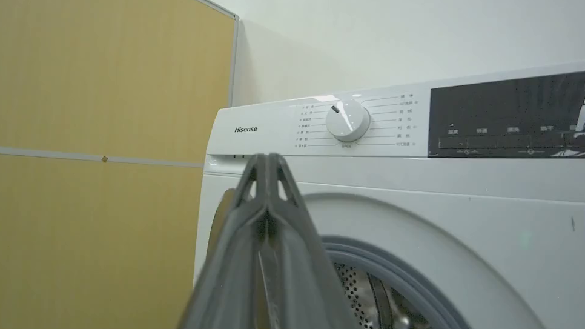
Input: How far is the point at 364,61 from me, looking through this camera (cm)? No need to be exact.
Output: 92 centimetres
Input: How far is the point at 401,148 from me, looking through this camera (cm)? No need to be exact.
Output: 38 centimetres
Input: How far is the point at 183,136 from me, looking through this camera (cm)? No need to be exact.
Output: 109 centimetres
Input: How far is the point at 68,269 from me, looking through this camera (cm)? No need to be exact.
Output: 82 centimetres
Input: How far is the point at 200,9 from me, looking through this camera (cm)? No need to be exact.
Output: 110 centimetres
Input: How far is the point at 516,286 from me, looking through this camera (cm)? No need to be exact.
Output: 30 centimetres
